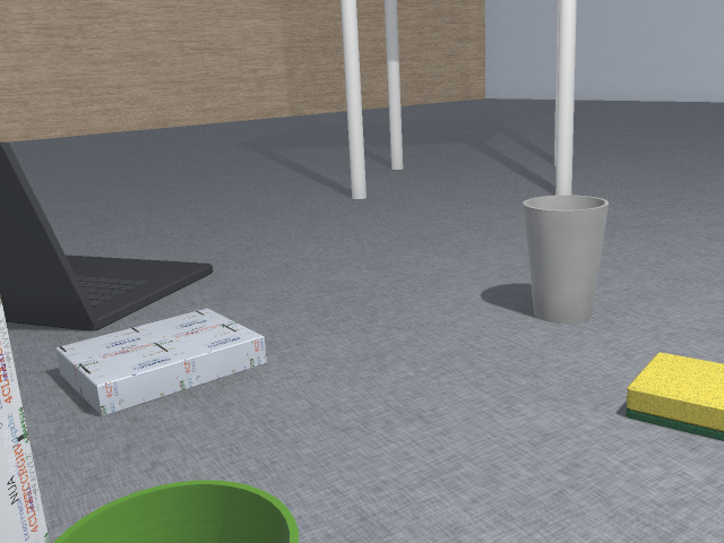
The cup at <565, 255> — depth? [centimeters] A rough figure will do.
67cm
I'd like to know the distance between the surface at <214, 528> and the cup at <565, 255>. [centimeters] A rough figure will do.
47cm
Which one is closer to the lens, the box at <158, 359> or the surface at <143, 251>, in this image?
the box at <158, 359>
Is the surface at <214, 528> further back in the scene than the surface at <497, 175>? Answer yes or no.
no
